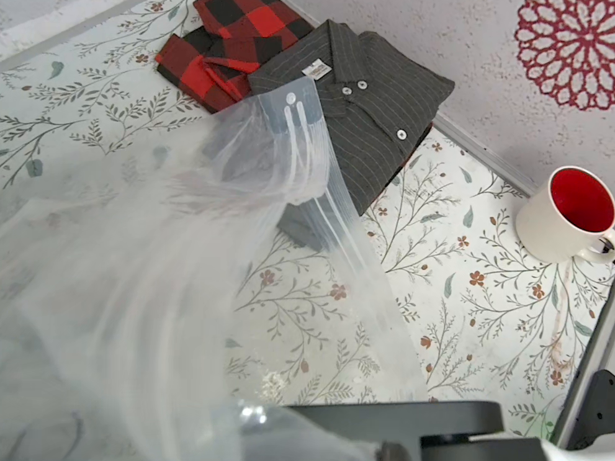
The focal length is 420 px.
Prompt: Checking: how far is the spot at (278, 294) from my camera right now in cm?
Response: 43.9

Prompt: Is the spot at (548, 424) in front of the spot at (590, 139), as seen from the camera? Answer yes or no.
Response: Yes

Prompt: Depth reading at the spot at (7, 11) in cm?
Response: 54.8

